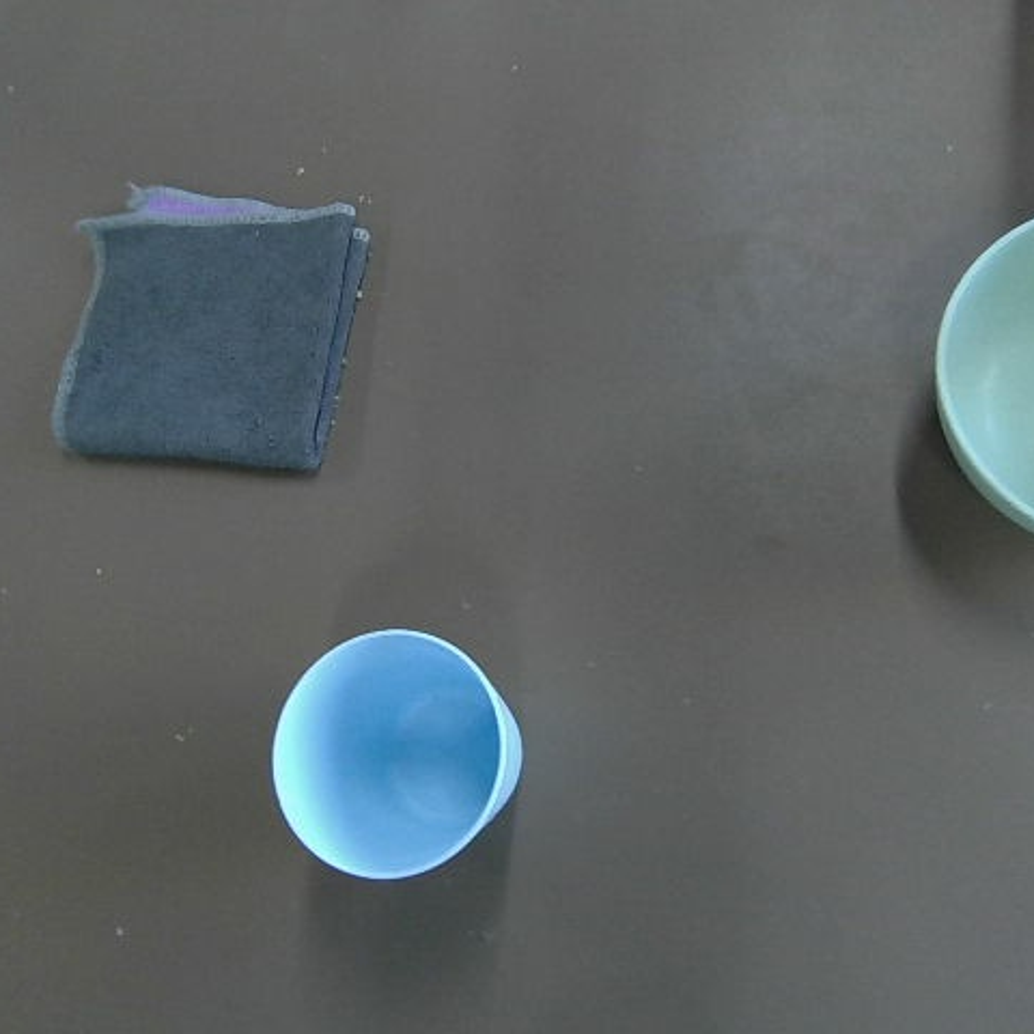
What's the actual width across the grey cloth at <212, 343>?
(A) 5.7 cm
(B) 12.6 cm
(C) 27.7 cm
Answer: (B)
